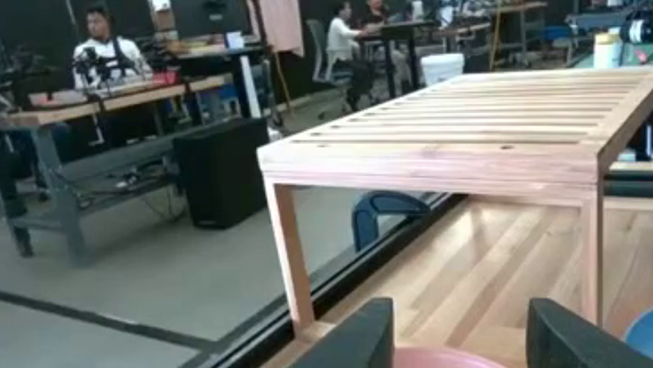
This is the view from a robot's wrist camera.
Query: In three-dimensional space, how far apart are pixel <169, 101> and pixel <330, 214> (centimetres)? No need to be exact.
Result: Approximately 124 centimetres.
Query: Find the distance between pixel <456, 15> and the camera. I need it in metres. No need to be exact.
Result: Approximately 4.85 metres.
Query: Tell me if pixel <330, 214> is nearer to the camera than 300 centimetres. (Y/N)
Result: N.
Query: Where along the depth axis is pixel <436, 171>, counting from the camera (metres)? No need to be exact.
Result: Approximately 0.37 metres.
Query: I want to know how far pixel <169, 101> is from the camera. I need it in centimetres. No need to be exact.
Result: Approximately 385 centimetres.
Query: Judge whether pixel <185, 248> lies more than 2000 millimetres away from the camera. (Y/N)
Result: Y.
